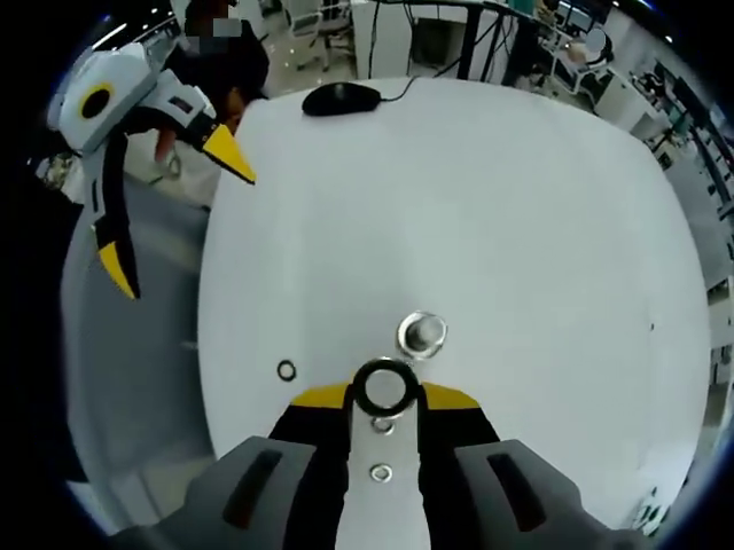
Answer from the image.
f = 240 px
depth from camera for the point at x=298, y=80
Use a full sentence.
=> The camera is separated from the point at x=298, y=80 by 141.0 cm.
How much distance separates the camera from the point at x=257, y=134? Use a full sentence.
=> The point at x=257, y=134 appears at a camera distance of 27.8 cm.
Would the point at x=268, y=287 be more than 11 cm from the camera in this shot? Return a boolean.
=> True
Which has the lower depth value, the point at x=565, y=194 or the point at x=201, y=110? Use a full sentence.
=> Of the point at x=565, y=194 and the point at x=201, y=110, the one in front from the camera's view is the point at x=201, y=110.
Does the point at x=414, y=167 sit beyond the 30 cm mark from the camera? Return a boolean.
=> False
